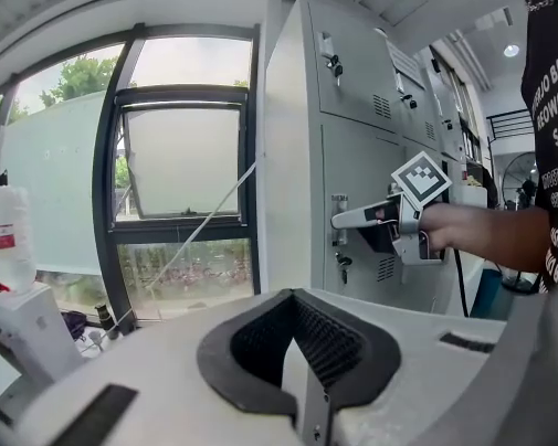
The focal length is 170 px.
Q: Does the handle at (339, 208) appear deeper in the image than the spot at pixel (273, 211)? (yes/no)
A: No.
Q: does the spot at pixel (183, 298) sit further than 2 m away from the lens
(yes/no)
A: No.
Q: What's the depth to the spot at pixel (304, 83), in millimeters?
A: About 290 mm from the camera.
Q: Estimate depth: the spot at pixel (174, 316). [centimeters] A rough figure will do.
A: It's about 104 cm away.
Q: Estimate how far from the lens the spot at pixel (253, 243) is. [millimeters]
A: Its depth is about 992 mm.
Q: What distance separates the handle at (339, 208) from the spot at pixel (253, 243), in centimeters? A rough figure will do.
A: About 73 cm.
